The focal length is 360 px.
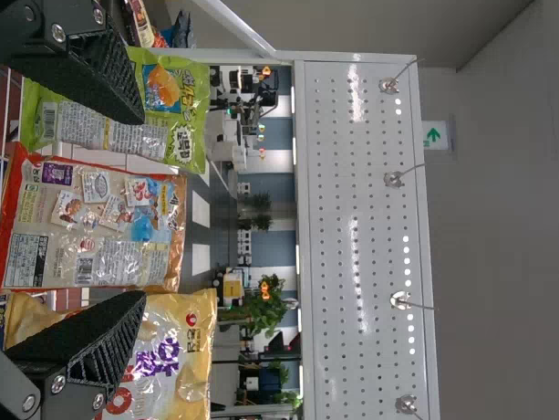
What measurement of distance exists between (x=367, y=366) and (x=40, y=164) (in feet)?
1.585

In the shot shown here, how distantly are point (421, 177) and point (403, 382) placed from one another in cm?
29.3

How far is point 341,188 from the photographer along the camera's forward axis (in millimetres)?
518

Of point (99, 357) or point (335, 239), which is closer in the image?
point (99, 357)

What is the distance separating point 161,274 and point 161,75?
0.265m

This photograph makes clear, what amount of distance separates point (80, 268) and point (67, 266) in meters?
0.014

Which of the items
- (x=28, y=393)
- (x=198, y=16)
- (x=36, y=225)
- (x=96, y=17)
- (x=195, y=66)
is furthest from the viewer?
(x=198, y=16)

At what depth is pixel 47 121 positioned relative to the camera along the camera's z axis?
0.433 meters

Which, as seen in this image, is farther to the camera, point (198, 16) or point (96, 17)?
point (198, 16)

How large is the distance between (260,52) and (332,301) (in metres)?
0.368

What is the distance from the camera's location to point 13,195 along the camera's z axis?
0.395 metres

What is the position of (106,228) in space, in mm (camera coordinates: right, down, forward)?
(-209, 23, 436)

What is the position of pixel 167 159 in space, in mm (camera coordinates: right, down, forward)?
(-151, -68, 485)

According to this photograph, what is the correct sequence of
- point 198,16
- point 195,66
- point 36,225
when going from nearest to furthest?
point 36,225
point 195,66
point 198,16

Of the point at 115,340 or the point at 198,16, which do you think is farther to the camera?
the point at 198,16

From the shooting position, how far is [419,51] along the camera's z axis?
2.331 meters

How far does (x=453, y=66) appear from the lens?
8.205 ft

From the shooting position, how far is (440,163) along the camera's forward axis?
255.7 cm

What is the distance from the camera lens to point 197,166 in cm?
51.7

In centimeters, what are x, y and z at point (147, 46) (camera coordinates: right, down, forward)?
(-48.7, -60.5, 131.5)

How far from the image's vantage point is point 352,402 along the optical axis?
49.2 cm

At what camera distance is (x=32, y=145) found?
0.441 meters

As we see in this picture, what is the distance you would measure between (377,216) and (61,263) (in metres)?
0.406
